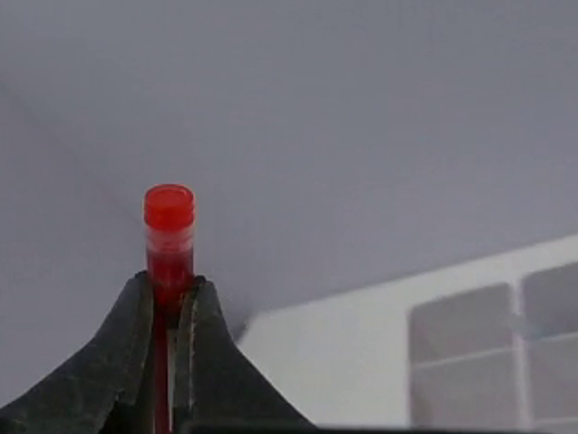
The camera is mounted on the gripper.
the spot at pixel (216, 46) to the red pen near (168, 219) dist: 65.2 cm
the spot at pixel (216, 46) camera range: 75.7 cm
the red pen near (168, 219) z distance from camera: 13.2 cm
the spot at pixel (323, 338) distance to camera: 91.8 cm
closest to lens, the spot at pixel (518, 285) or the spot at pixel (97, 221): the spot at pixel (518, 285)
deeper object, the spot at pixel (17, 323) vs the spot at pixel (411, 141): the spot at pixel (17, 323)
